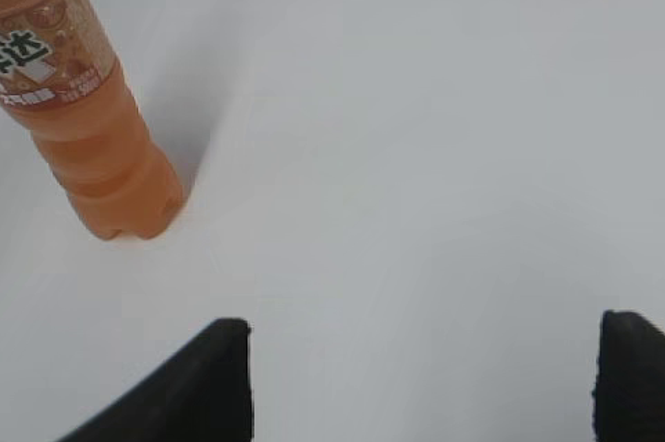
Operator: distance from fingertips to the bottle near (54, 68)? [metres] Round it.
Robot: 0.29 m
